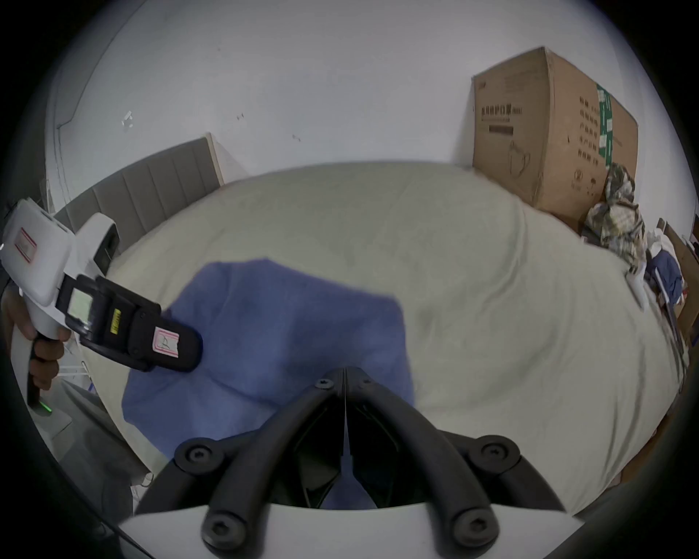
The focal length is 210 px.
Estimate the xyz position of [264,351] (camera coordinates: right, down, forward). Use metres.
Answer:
(-0.074, 0.062, 0.165)

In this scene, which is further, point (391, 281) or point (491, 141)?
point (491, 141)

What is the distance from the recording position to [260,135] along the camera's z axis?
92.5cm

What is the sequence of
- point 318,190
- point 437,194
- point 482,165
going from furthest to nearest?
1. point 482,165
2. point 318,190
3. point 437,194

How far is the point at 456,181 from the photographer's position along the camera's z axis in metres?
0.553

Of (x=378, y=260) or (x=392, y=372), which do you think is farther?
(x=378, y=260)

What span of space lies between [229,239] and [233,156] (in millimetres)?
1080

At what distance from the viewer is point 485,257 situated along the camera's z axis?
0.246 m

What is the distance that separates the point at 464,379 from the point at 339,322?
0.120 meters

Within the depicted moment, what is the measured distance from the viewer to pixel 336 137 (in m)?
0.901

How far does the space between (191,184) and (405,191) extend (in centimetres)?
115.6

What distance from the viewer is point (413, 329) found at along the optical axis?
0.582 ft

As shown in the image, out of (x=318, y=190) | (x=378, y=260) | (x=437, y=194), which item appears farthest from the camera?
(x=318, y=190)

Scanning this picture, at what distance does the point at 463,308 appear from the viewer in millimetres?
188

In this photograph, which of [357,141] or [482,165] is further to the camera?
[357,141]

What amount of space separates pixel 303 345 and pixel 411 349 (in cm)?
9.2

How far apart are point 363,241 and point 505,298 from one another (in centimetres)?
20.4

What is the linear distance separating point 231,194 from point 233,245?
0.526 m

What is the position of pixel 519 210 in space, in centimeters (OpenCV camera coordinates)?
(41.5, -17.0, 37.6)

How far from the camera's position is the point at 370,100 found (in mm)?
747

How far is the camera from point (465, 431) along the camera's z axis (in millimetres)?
106

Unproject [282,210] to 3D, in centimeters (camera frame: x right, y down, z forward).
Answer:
(-15.1, -15.6, 43.3)

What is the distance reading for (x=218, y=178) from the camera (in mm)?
1071
